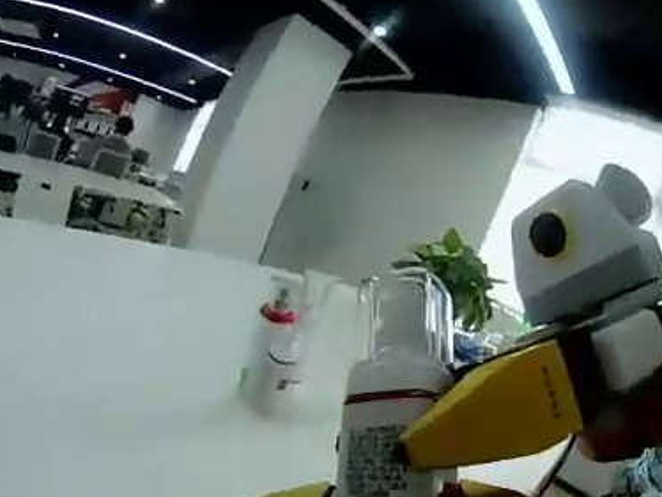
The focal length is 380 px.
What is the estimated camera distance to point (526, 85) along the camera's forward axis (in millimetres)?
2661

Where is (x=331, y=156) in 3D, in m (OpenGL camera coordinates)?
(-0.009, 0.962, -3.835)

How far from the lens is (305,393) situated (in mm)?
525

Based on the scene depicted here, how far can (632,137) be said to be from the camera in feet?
6.582

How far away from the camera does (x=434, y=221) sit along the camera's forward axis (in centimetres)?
289.2

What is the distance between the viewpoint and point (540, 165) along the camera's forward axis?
8.058ft

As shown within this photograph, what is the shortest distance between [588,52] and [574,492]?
3.014 meters

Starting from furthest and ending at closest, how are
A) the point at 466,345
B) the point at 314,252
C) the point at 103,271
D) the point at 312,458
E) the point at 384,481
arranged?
1. the point at 314,252
2. the point at 466,345
3. the point at 103,271
4. the point at 312,458
5. the point at 384,481

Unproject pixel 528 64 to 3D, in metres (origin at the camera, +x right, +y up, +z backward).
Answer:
(1.498, 1.584, -2.485)

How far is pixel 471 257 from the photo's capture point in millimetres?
1218

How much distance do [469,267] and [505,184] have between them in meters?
1.764

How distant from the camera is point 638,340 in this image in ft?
0.273

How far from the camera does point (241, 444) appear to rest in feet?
1.158

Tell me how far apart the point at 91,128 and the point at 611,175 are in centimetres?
528.3

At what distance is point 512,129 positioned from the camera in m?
2.659

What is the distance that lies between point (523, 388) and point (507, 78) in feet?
11.343

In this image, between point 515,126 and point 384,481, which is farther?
point 515,126

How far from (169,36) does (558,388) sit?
5.506 m

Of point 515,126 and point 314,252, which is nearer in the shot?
point 515,126

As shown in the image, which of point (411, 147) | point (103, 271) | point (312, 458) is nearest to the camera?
point (312, 458)

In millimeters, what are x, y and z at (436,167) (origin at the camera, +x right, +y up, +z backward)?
(858, 704, -3017)

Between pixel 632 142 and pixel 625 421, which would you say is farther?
pixel 632 142

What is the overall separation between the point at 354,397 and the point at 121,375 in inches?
16.08
